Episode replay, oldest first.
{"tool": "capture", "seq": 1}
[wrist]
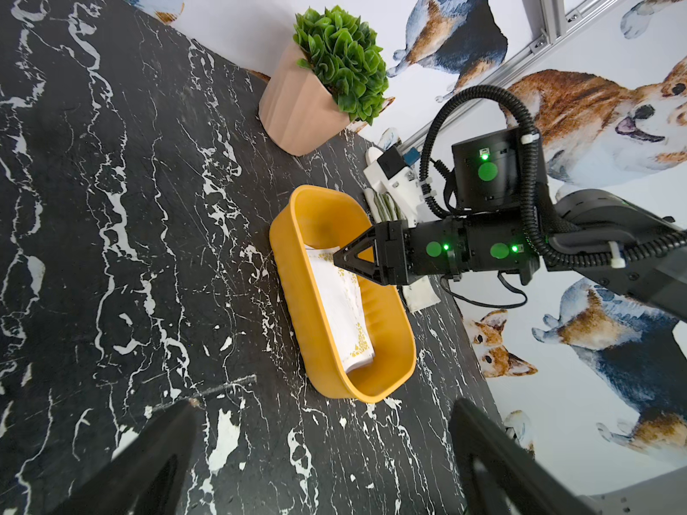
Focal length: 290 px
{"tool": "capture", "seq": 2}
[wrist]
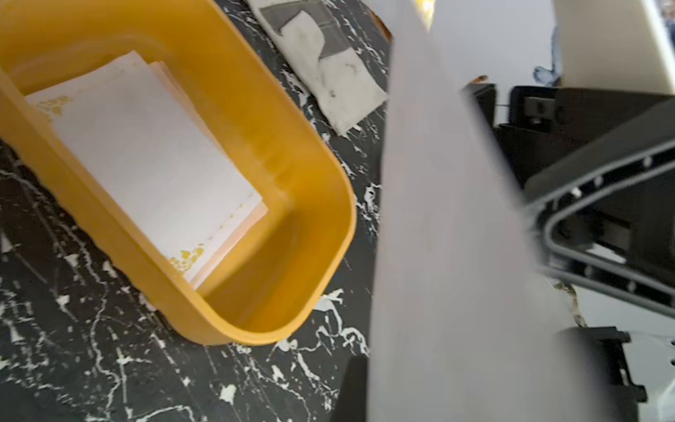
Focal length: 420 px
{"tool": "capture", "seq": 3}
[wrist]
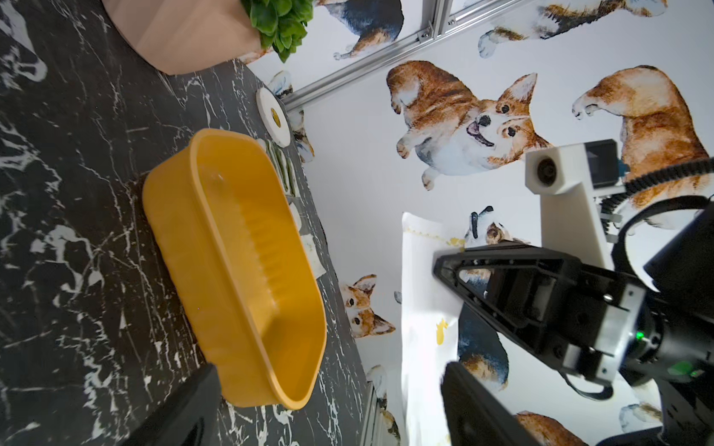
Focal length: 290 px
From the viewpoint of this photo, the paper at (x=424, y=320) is 204 millimeters away.
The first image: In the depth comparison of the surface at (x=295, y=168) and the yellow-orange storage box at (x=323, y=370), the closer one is the yellow-orange storage box at (x=323, y=370).
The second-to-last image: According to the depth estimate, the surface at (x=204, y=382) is 292 millimeters from the camera.
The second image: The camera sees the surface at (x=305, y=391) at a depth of 338 millimeters.
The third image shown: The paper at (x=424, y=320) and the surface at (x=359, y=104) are 650 millimeters apart.
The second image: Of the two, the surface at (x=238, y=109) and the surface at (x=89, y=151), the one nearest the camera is the surface at (x=89, y=151).
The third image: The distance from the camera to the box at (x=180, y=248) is 204 millimeters.
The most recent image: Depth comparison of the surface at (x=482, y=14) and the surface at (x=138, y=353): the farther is the surface at (x=482, y=14).
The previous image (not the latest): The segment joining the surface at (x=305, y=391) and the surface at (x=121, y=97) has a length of 236 millimeters.
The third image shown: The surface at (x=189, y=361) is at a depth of 216 millimeters.
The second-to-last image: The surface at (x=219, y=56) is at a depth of 320 millimeters.
